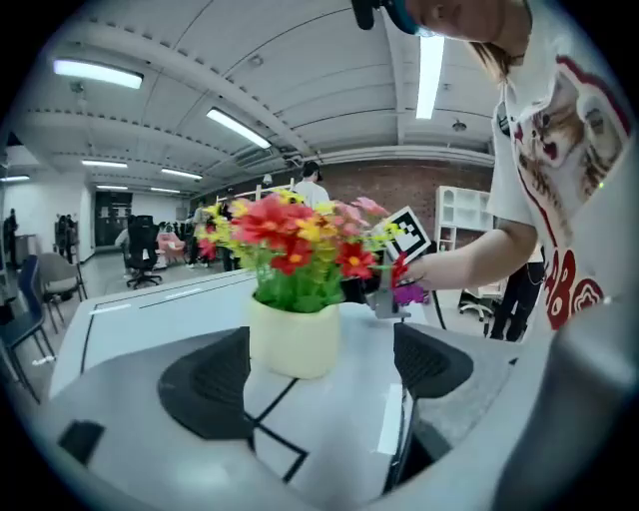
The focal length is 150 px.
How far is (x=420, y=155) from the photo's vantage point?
2220 mm

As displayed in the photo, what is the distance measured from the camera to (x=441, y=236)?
232.1 cm

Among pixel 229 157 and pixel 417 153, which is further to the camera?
pixel 229 157

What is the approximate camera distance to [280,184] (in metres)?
3.84

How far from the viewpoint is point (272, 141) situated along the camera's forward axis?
2.81 m

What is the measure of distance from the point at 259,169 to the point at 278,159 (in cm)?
94.4

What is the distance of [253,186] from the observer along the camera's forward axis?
4.20 m

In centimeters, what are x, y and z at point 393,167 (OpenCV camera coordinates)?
(146.6, -175.4, 265.3)

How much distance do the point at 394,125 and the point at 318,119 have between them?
1344mm

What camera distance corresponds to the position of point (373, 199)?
2.91 meters

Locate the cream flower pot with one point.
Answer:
[295,339]

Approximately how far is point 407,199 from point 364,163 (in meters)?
1.18

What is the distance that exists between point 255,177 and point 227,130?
1.90 meters

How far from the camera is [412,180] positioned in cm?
254.1

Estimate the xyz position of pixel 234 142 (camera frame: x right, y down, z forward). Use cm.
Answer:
(-200.6, -256.3, 272.2)

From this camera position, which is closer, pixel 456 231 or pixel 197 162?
pixel 456 231

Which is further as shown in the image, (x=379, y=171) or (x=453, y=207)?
(x=379, y=171)

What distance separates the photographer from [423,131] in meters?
1.93
